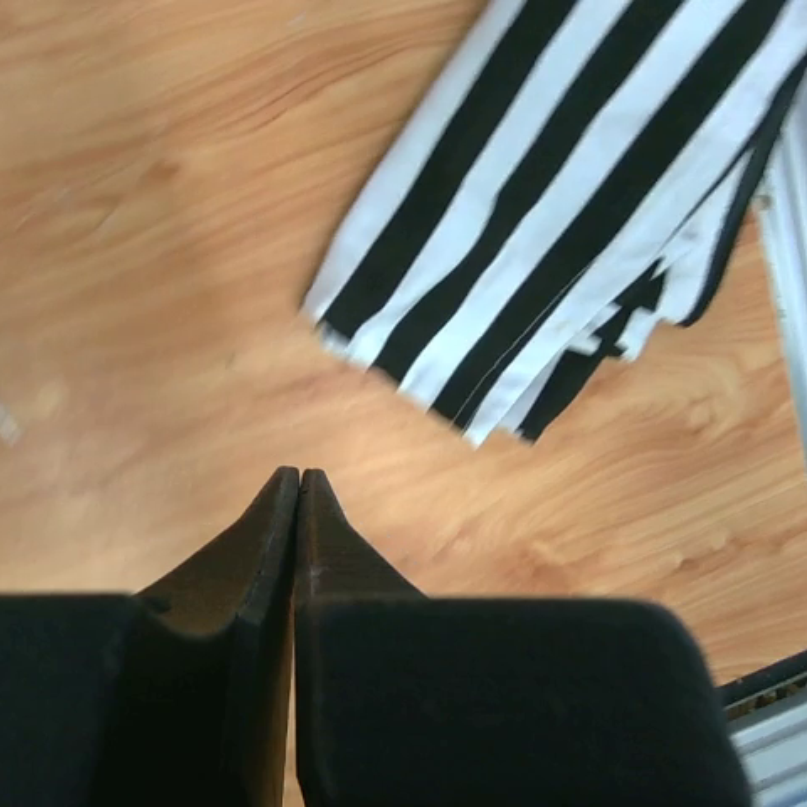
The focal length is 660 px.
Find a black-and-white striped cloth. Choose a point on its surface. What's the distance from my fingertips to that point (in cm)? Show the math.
Where the fingertips would meet: at (299, 485), depth ≈ 14.9 cm
Black-and-white striped cloth: at (552, 210), depth ≈ 29.0 cm
Forward = object depth - fingertip depth = 29.0 - 14.9 = 14.1 cm
Right of the fingertips ≈ 10.6 cm
Down from the fingertips ≈ -10.3 cm
Straight-line distance = sqrt(forward^2 + right^2 + down^2) = sqrt(14.1^2 + 10.6^2 + (-10.3)^2) = 20.4 cm
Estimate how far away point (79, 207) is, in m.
0.282
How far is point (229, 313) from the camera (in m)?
0.300
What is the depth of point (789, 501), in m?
0.358
